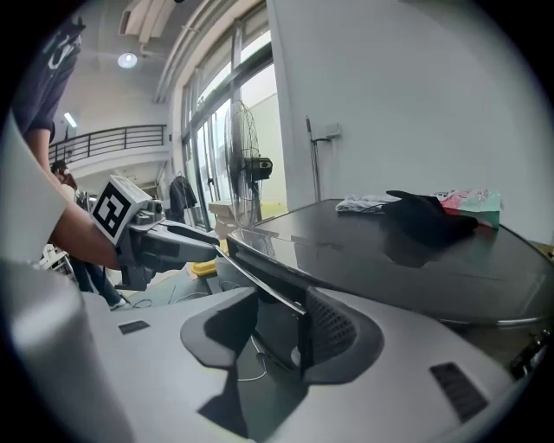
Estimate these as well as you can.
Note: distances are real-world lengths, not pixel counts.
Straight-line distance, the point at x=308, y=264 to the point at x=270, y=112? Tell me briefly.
Close to 1.69 m.
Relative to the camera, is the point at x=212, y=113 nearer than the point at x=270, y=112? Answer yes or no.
no
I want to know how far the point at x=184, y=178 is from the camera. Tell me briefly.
Roughly 2.67 m from the viewpoint.
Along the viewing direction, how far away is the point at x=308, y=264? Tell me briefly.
Close to 0.12 m.
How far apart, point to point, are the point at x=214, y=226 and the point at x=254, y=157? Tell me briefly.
They're about 2.66 m apart.
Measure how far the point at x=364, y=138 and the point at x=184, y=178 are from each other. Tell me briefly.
I'd say 3.49 m.
